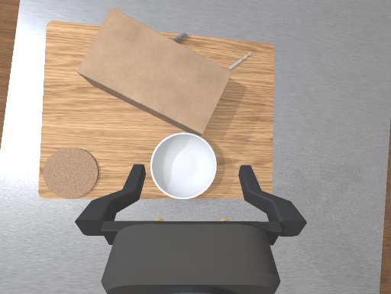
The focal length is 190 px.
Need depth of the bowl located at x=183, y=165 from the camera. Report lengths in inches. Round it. About 15 inches
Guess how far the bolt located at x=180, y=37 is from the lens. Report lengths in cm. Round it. About 37 centimeters
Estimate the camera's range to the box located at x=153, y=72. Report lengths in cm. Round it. About 31 centimeters
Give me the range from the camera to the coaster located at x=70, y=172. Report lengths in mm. About 344 millimeters
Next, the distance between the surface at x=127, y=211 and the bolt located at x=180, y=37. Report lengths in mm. About 342 millimeters
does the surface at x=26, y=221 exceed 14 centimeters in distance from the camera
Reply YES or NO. YES
